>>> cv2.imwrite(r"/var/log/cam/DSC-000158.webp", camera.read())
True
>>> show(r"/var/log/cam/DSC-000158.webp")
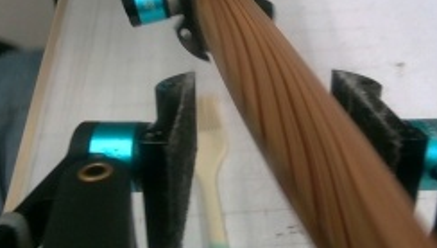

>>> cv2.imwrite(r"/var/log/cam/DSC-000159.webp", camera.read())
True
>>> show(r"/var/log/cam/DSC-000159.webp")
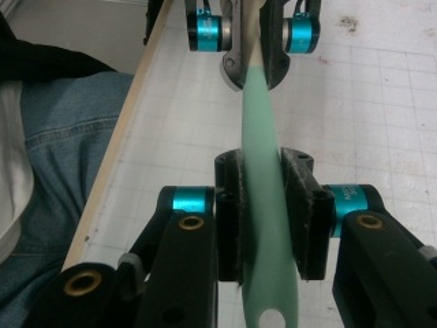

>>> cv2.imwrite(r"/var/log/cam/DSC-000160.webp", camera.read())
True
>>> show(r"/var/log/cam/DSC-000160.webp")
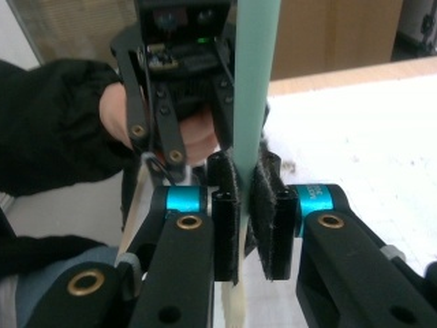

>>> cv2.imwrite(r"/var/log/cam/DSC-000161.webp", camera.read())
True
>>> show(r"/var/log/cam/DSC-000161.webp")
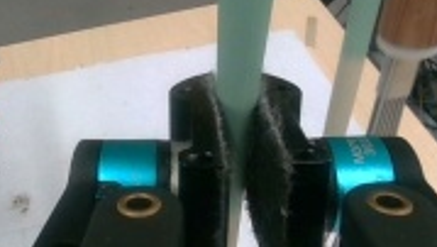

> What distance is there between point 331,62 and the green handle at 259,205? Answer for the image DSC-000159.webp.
~208 millimeters
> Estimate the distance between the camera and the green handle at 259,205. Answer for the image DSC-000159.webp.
~84 millimeters
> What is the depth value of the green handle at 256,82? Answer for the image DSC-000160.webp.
~74 millimeters
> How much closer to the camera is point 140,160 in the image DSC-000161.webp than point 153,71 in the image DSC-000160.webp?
80 millimeters
